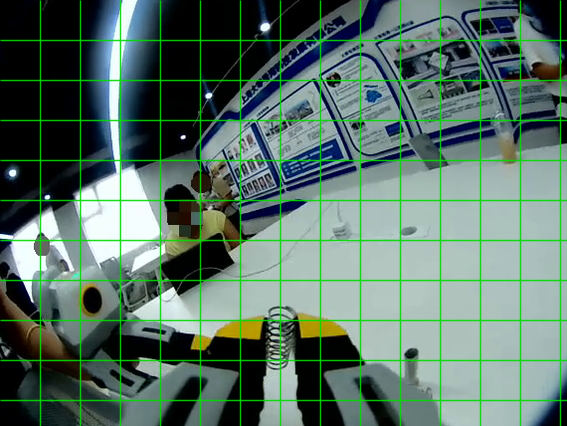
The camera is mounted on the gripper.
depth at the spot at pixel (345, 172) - 2.38 meters
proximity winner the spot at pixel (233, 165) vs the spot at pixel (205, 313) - The spot at pixel (205, 313)
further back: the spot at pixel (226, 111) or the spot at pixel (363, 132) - The spot at pixel (226, 111)
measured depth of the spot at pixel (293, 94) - 2.32 meters
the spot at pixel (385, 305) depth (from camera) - 0.24 meters
